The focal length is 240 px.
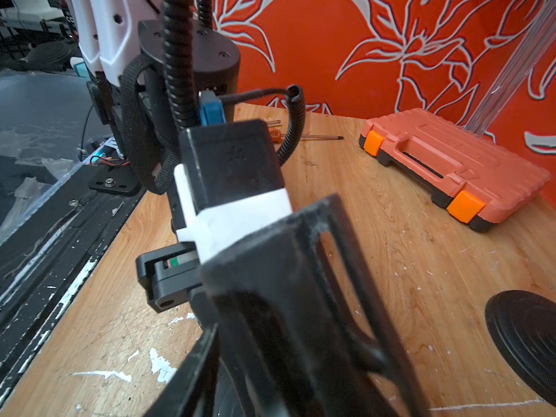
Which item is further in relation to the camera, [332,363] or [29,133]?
[29,133]

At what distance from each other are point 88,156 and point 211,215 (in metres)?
0.446

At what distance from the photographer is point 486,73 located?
1.933 feet

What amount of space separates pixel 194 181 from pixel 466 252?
41.1cm

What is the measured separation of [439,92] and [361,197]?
441mm

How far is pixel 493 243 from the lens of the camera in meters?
0.368

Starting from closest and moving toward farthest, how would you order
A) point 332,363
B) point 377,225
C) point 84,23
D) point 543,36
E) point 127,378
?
point 332,363 < point 127,378 < point 84,23 < point 377,225 < point 543,36

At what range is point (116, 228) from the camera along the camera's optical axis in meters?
0.305

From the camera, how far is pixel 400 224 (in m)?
0.371

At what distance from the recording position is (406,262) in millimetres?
324

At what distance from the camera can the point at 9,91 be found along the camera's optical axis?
0.513m

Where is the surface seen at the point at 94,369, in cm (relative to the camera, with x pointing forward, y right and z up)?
(20.4, -16.2, -13.2)

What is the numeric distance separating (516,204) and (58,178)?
2.241ft

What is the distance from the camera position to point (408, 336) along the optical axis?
10.16 inches

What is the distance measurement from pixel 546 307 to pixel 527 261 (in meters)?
0.094

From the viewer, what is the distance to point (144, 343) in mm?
223

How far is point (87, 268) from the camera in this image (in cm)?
26.5

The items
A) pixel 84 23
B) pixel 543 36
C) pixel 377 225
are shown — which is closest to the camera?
pixel 84 23

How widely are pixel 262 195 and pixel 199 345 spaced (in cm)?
4.9

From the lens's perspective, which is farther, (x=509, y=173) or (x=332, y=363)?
(x=509, y=173)

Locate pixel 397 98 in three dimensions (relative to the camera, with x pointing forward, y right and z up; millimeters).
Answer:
(636, 319, 276)

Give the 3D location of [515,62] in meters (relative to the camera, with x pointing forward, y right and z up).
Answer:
(0.557, 0.550, 0.316)

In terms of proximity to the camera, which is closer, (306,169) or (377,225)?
(377,225)
